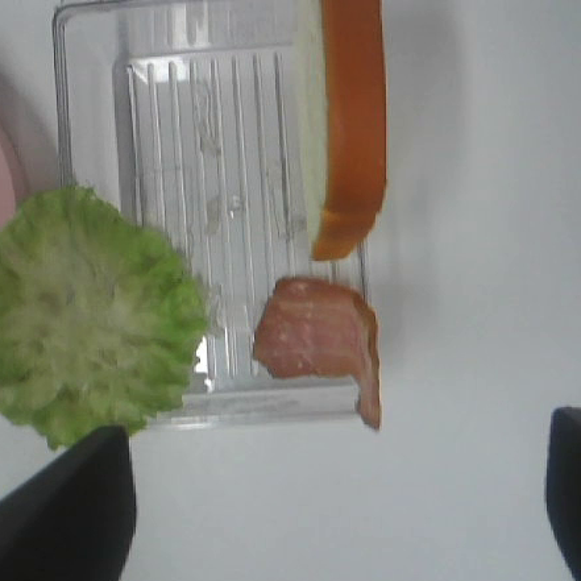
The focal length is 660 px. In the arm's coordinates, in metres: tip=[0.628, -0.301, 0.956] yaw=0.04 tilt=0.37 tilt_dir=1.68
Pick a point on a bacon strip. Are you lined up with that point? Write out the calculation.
Bacon strip: at (316, 330)
Spot straight below the gripper: (331, 362)
Gap right in the picture ≈ -0.006 m
Gap up in the picture ≈ 0.015 m
Picture right, in the arm's axes = (cos(yaw), sin(yaw)) = (cos(0.04), sin(0.04)) = (0.999, 0.040)
Picture up, in the arm's axes = (-sin(yaw), cos(yaw)) = (-0.040, 0.999)
Move = gap right × picture right + gap up × picture up = -0.006 × (0.999, 0.040) + 0.015 × (-0.040, 0.999) = (-0.007, 0.015) m
Target = tip + move = (0.628, -0.301) + (-0.007, 0.015) = (0.621, -0.286) m
Distance to move = √((-0.007)² + 0.015²) = 0.017 m
Lined up (within 0.02 m)? 0.017 < 0.02, so yes
